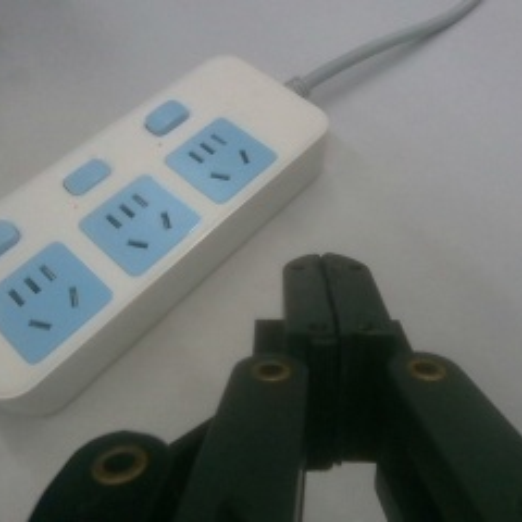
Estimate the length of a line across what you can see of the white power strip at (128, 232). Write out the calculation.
Physical size ≈ 7.5 cm
Endpoints: (73, 152), (176, 300)
Size in pixels = sqrt((176 - 73)^2 + (300 - 152)^2) = 180 px
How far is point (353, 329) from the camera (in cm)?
8.3
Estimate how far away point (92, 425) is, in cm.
16.9
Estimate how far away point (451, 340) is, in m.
0.188
